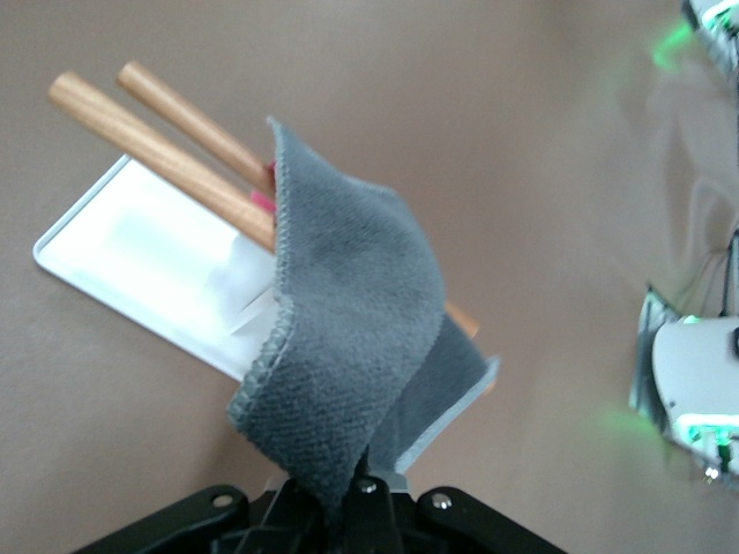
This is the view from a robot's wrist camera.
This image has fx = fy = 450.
Camera-to-point 385,61 range? Give it in inches. No need to be exact. Answer in a sentence.
The z-distance from the camera to point 385,61 is 18 in.
Camera-to-point 411,301 range? Give it in inches. No need to be exact. Answer in a sentence.
The z-distance from the camera to point 411,301 is 6 in.
Camera-to-point 273,519 range? Give it in inches. No need to be exact. Answer in a sentence.
The z-distance from the camera to point 273,519 is 4 in.
Camera-to-point 505,111 range? Give it in inches. No need to be exact. Answer in a sentence.
The z-distance from the camera to point 505,111 is 21 in.
